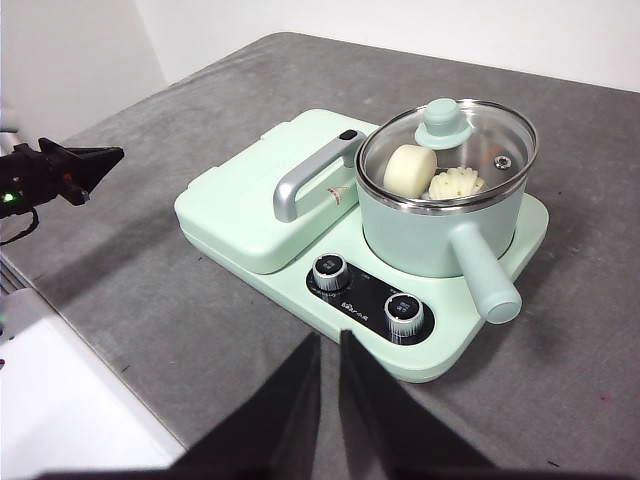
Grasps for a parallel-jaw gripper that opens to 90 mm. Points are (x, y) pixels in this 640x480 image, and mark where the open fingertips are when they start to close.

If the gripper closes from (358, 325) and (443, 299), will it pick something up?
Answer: No

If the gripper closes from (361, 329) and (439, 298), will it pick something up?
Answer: No

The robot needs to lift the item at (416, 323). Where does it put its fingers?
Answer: [[372, 318], [437, 318]]

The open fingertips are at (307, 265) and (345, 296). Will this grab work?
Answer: Yes

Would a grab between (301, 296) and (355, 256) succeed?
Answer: No

